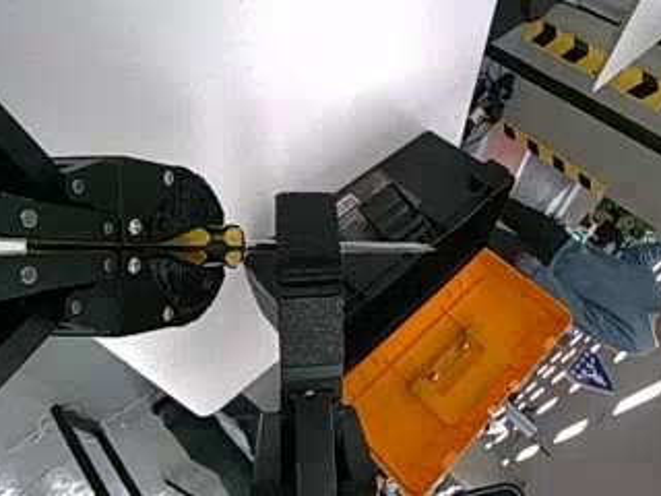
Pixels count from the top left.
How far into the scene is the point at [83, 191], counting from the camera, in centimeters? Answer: ~13 cm
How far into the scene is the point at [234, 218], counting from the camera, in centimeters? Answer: ~48 cm
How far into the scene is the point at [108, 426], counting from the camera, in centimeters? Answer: ~208 cm
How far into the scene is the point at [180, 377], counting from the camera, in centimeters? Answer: ~62 cm
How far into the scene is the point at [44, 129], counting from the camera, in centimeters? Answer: ~30 cm
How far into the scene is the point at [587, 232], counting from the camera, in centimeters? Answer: ~792 cm
